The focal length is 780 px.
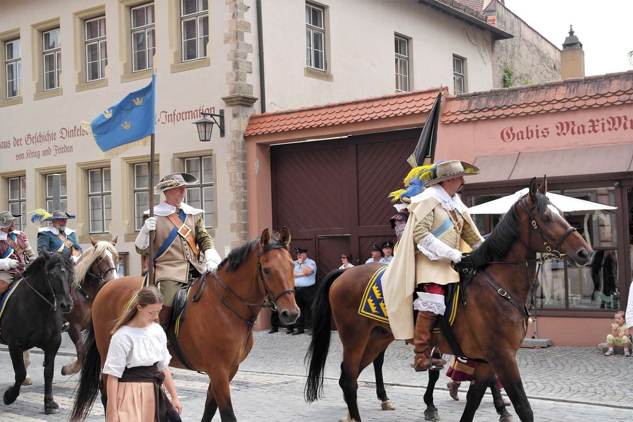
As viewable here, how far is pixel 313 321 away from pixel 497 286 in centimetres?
248

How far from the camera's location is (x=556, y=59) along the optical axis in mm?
30734

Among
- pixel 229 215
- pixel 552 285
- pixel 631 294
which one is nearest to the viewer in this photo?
pixel 631 294

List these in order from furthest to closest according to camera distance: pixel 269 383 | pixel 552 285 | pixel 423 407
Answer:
pixel 552 285 → pixel 269 383 → pixel 423 407

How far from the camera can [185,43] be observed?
1820 centimetres

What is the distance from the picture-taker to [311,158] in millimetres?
16734

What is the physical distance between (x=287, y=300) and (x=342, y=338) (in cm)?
192

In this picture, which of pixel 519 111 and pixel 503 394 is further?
pixel 519 111

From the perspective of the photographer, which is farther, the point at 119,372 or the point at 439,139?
the point at 439,139

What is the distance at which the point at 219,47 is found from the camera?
1723 centimetres

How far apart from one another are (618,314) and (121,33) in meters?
13.3

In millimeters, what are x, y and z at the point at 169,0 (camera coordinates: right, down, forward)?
(-3413, -4894, 18203)

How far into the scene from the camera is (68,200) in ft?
67.0

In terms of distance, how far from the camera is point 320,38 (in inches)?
756

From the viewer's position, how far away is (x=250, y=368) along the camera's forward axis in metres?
12.0

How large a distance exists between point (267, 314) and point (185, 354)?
10.3 meters

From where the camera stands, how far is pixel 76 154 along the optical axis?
20.1 meters

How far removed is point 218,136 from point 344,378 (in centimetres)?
1031

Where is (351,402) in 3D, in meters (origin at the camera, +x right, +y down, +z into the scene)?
(0.34, 1.83, 7.50)

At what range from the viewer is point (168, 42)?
18203 mm

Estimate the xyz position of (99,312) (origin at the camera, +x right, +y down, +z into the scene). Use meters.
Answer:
(-2.07, 0.96, 7.43)

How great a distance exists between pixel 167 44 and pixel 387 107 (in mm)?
6240

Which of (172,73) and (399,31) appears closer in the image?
(172,73)
